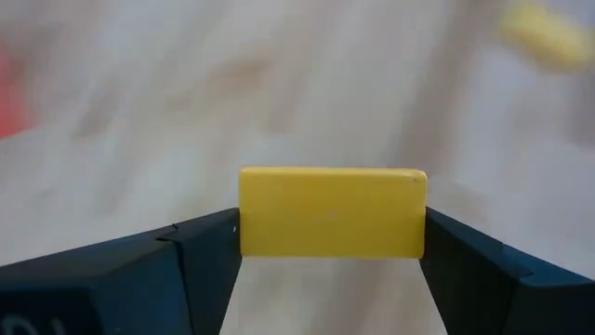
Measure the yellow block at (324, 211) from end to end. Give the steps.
Actual size ~ 5.8 cm
Edge pixels: (240, 211), (424, 213)
Size in pixels = sqrt((424 - 240)**2 + (213 - 211)**2) = 184 px
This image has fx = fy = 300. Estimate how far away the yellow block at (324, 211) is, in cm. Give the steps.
Distance = focal length * actual size / size in pixels = 300 * 5.8 / 184 = 9.5 cm
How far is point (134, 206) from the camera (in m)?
0.176
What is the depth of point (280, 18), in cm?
19.9
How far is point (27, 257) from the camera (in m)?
0.164
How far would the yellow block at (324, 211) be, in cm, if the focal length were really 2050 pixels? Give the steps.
Distance = focal length * actual size / size in pixels = 2050 * 5.8 / 184 = 64.6 cm
